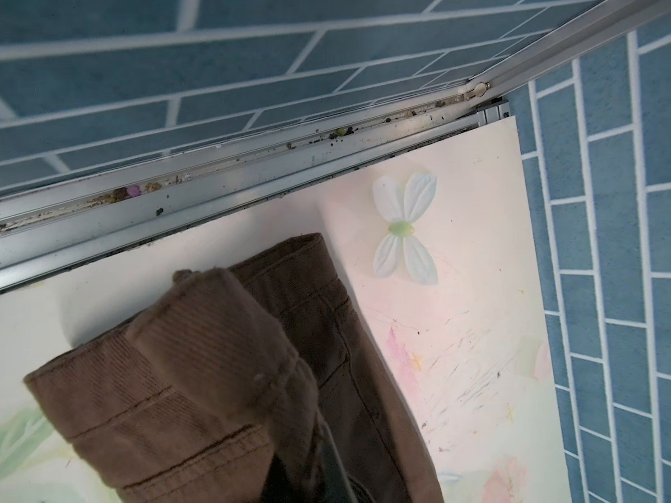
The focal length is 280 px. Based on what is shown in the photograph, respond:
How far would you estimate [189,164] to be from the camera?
216mm

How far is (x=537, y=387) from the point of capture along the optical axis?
0.439 meters

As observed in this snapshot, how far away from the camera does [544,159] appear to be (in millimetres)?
395

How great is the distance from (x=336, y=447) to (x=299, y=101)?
24.2 centimetres

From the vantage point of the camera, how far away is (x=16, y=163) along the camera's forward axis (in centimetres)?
12.4

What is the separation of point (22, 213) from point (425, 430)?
15.26 inches

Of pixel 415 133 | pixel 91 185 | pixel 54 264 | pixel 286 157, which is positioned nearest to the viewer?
pixel 54 264

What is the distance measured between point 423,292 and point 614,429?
369mm

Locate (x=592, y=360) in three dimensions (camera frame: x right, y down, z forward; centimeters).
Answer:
(34.5, 14.0, 41.8)

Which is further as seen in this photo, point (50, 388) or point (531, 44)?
point (531, 44)

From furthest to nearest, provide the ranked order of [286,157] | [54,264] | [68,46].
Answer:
[286,157] → [54,264] → [68,46]

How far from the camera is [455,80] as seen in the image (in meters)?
0.320

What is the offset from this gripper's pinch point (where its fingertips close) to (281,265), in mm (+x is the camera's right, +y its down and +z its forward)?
(-28, -47, 106)

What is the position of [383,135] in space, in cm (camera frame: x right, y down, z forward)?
(4.9, -11.6, 32.1)

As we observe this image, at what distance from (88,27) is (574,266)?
505mm

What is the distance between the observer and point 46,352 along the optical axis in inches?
5.26

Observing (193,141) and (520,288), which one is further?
(520,288)

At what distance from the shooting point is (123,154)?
166 millimetres

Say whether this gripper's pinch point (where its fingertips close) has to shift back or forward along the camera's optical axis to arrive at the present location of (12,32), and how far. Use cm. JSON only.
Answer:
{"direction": "back", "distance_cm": 2.3}

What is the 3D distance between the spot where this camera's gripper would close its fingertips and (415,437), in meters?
0.230

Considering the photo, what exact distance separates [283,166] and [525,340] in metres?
0.396

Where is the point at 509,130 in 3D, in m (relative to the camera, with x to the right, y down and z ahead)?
(0.203, -0.133, 0.374)

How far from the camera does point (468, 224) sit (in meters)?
0.344

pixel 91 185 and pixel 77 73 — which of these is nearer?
pixel 77 73

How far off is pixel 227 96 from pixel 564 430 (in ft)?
2.069

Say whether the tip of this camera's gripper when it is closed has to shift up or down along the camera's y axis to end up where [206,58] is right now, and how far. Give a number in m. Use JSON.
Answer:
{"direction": "up", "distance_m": 0.129}

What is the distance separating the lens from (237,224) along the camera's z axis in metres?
0.196
